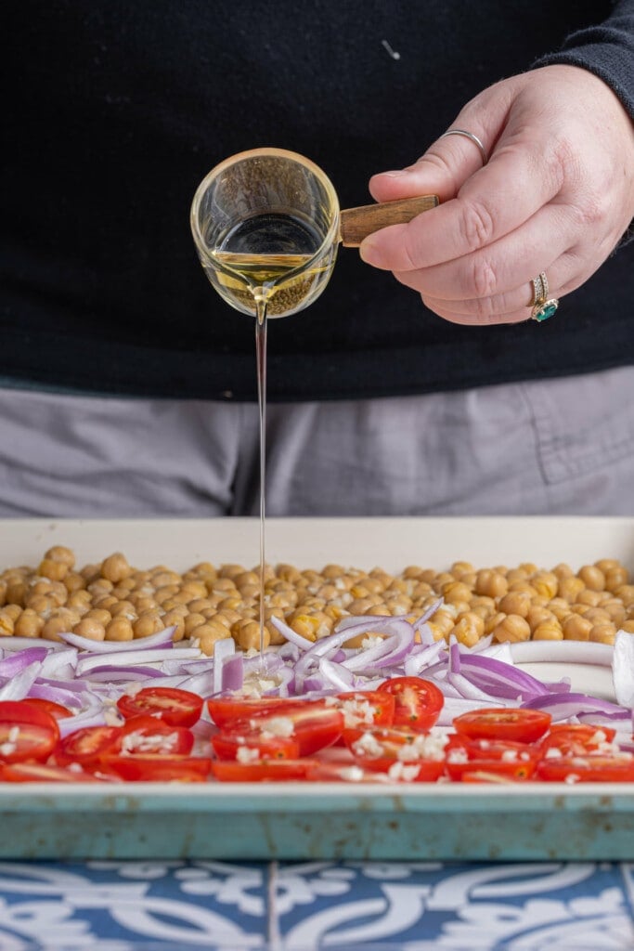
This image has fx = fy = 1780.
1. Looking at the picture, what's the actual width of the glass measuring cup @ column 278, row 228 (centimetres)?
7.3cm.
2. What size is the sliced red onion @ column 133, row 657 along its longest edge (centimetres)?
5.7cm.
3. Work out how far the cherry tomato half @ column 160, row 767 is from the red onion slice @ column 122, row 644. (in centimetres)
21.3cm.
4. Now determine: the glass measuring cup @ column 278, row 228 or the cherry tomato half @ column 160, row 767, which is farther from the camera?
The glass measuring cup.
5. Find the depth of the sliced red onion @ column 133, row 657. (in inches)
32.5in.
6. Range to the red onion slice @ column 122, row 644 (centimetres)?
84.0cm.
